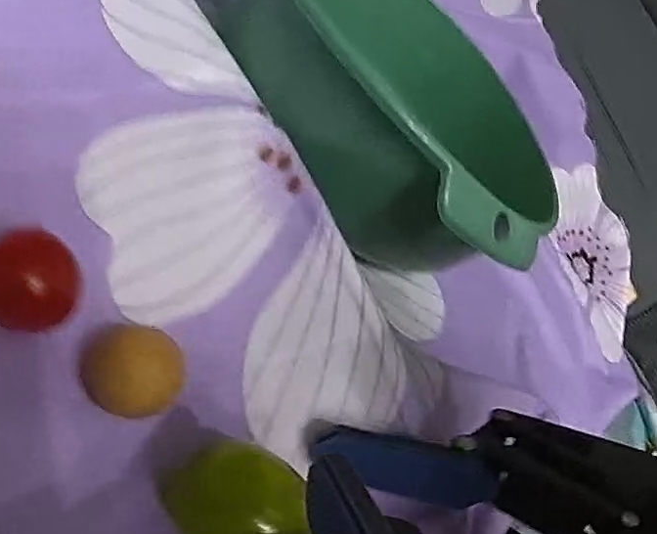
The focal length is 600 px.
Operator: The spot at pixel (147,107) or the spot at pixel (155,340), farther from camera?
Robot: the spot at pixel (147,107)
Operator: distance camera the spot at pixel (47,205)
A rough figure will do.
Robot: about 17cm
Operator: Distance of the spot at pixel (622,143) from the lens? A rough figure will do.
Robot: about 77cm
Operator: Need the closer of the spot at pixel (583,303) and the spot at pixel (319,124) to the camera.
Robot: the spot at pixel (319,124)
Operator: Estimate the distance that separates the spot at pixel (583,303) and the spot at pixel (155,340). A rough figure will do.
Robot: about 59cm
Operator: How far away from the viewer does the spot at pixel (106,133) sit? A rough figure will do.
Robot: about 20cm
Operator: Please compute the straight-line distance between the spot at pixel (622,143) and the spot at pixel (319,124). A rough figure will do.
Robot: about 70cm
